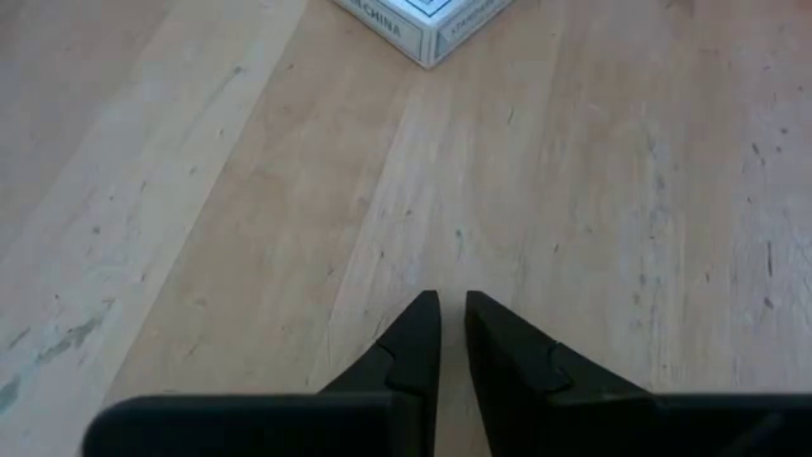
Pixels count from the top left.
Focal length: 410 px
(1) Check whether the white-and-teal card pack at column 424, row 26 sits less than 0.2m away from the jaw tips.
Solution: yes
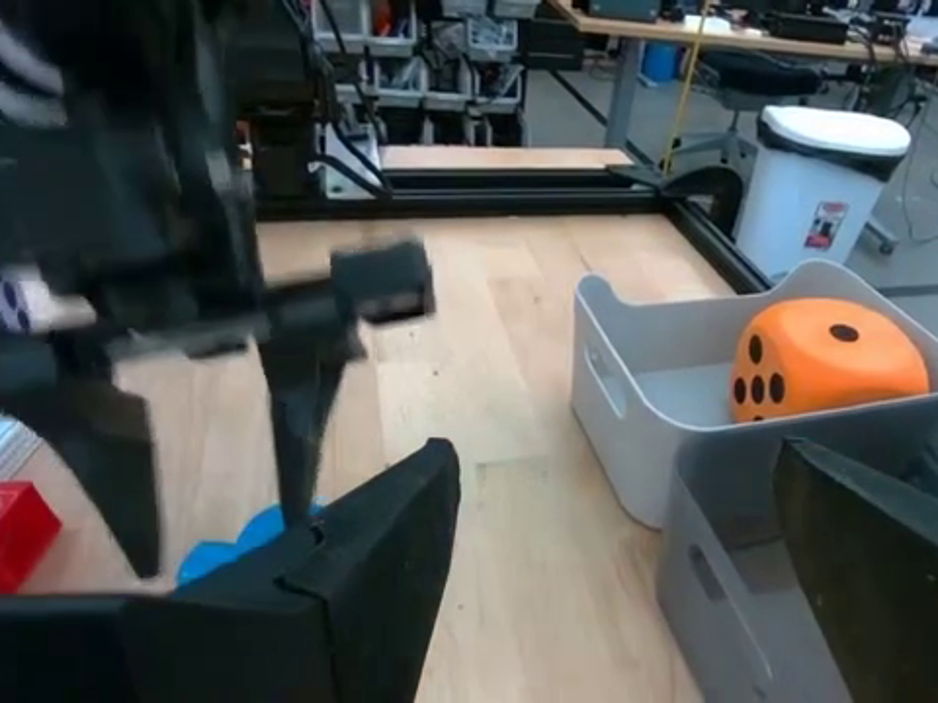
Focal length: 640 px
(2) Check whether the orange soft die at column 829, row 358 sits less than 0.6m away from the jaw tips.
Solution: yes
